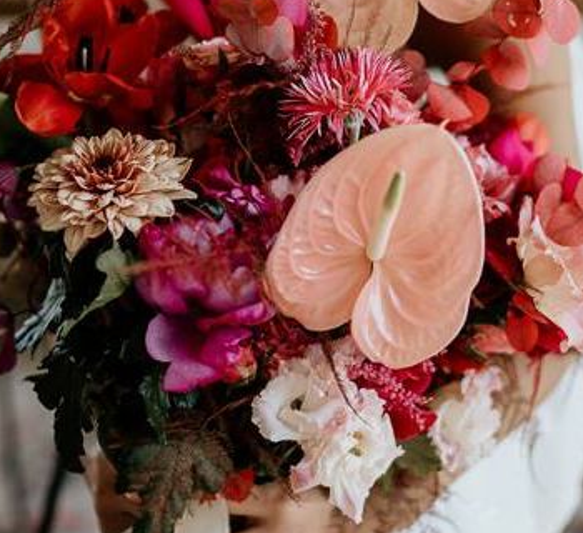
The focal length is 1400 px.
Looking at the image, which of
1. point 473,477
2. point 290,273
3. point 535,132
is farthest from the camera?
point 473,477

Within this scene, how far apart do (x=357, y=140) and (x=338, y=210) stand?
0.06m

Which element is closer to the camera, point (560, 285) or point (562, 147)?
point (560, 285)

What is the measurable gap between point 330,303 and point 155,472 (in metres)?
0.17

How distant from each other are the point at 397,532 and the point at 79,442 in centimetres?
32

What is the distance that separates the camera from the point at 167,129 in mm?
950

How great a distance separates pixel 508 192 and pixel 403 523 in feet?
0.93

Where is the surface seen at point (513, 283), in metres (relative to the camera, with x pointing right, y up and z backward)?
(0.15, -0.01, -0.97)

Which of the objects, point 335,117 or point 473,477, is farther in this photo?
point 473,477

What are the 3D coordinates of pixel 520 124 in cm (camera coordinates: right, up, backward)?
(17, 11, -107)

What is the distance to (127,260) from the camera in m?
0.91

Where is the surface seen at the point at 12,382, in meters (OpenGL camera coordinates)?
(-0.65, -0.27, -3.27)

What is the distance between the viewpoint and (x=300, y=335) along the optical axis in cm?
95

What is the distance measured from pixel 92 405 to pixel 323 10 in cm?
33

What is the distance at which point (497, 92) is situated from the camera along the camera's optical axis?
1189mm

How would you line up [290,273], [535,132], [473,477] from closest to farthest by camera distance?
[290,273] < [535,132] < [473,477]

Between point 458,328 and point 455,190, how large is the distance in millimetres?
92

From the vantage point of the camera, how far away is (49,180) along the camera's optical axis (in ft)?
3.00

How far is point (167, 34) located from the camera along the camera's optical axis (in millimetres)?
1015

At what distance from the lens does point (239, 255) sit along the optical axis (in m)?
0.91

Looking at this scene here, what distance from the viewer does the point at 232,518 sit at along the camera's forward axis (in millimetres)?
1090

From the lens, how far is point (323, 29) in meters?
0.95
